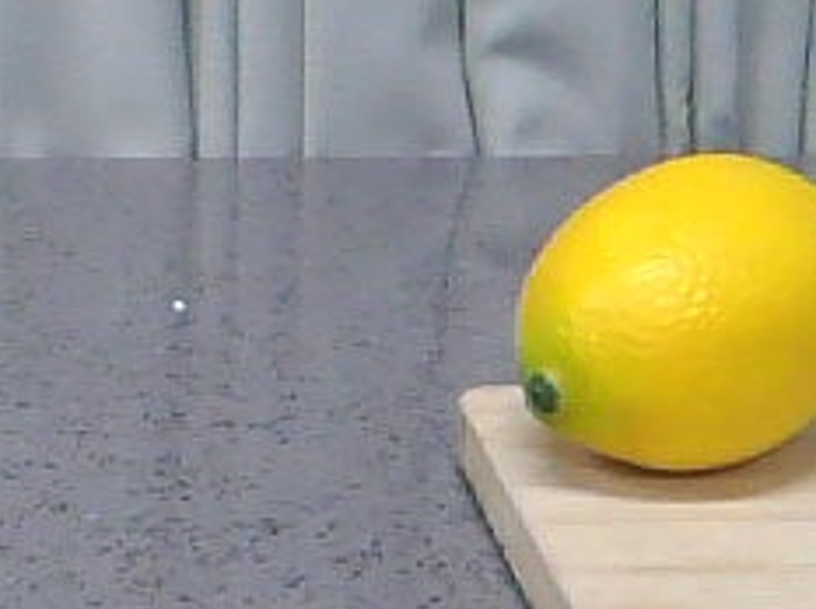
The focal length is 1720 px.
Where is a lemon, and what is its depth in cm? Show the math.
Position in the image: (698, 309)
Endpoints: (698, 155), (698, 467)
Span in pixels = 467 - 155 = 312 px
Real span ~ 7.0 cm
Distance from the camera = focal length * real span / span in pixels = 1720 * 7.0 / 312 = 38.6 cm
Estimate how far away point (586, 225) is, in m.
0.377
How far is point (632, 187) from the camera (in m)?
0.383
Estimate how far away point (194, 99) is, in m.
0.743
